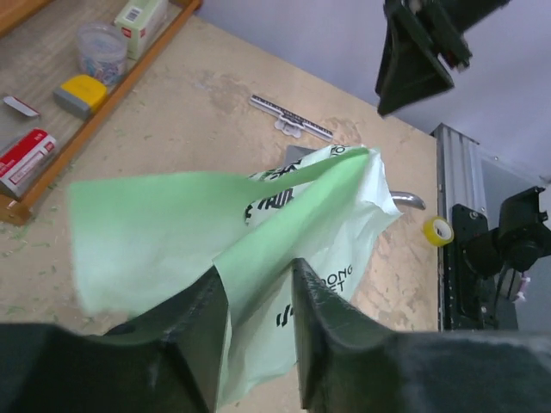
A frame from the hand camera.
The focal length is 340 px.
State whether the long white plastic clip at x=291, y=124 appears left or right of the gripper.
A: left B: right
B
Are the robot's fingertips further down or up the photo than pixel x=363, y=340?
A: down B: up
B
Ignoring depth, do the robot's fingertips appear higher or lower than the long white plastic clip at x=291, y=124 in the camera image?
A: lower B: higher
A
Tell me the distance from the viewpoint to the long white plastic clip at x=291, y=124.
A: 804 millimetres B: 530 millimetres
B
